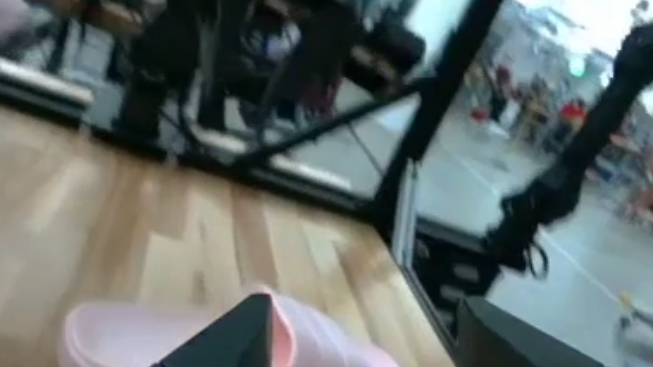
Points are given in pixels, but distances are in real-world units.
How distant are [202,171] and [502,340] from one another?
70.0 cm

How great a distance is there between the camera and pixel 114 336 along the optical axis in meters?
0.346

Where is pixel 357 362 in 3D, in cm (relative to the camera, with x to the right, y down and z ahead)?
(2.3, 13.2, 40.2)

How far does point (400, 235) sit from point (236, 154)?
254 mm

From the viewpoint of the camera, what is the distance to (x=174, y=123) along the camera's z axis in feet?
2.468

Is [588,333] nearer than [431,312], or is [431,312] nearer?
[431,312]

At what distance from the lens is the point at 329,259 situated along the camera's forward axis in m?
0.669

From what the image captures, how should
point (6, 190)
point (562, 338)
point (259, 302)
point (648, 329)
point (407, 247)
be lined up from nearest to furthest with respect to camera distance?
1. point (259, 302)
2. point (6, 190)
3. point (407, 247)
4. point (562, 338)
5. point (648, 329)

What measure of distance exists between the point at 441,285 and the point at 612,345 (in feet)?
10.665

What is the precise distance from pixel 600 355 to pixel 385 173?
10.280 feet

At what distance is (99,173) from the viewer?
24.60 inches

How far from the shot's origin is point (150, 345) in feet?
1.165

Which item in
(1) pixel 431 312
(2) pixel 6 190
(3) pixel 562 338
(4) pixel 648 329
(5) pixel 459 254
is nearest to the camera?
(2) pixel 6 190

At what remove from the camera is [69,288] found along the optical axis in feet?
1.378

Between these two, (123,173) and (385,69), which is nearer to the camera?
(385,69)

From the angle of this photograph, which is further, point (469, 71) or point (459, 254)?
point (459, 254)

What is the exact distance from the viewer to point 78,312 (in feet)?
1.145

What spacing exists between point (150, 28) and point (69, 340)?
448 millimetres

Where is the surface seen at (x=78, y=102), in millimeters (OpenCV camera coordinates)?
(-329, -107, 746)

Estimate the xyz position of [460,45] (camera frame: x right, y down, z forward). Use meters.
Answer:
(0.178, -0.181, 0.757)

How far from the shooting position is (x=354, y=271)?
0.666 metres

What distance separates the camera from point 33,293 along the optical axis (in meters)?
0.398

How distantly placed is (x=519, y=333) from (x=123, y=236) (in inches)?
19.31
